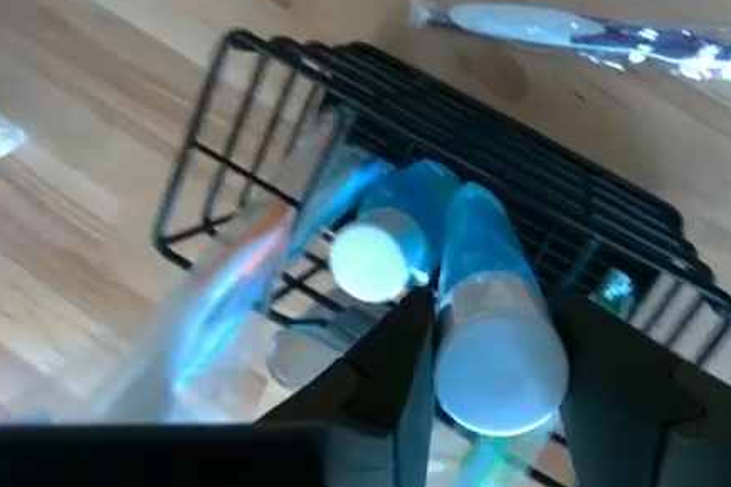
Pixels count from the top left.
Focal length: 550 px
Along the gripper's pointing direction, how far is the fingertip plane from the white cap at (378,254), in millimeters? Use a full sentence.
For the fingertips to be even with the white cap at (378,254), the arm must advance 28 mm.
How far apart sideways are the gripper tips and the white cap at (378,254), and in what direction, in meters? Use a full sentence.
The lateral offset of the white cap at (378,254) from the gripper fingertips is 0.026 m to the left.
